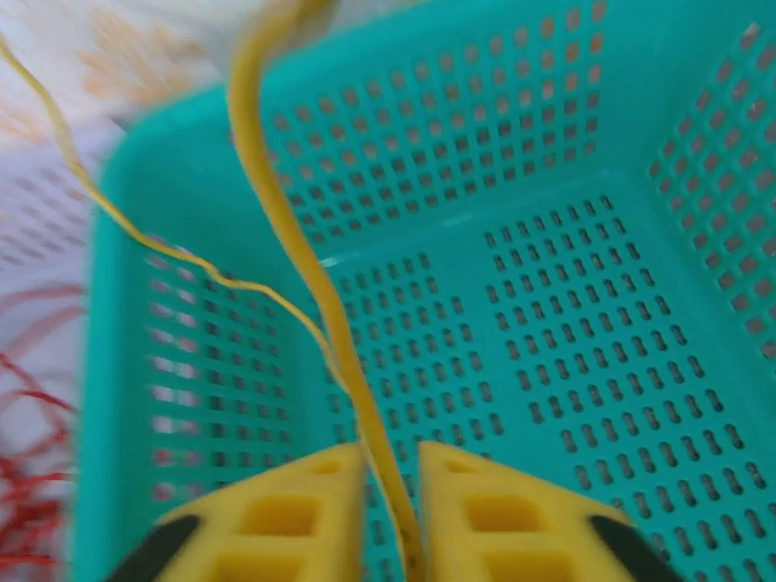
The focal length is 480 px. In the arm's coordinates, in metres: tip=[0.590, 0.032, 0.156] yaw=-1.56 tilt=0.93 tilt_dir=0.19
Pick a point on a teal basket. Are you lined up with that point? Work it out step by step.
Teal basket: at (582, 303)
Spot straight below the gripper: (463, 494)
Error right in the image ~ 0.062 m
Error up in the image ~ 0.083 m
Image right, in the arm's axes = (cos(yaw), sin(yaw)) = (cos(-1.56), sin(-1.56)) = (0.011, -1.000)
Image up, in the arm's axes = (-sin(yaw), cos(yaw)) = (1.000, 0.011)
Move = error right * image right + error up * image up = 0.062 * (0.011, -1.000) + 0.083 * (1.000, 0.011) = (0.084, -0.061) m
Goal = tip + move = (0.590, 0.032) + (0.084, -0.061) = (0.674, -0.029) m
Length of the move = sqrt(0.084**2 + (-0.061)**2) = 0.104 m
Lined up (within 0.02 m)? 0.104 >= 0.02, so no
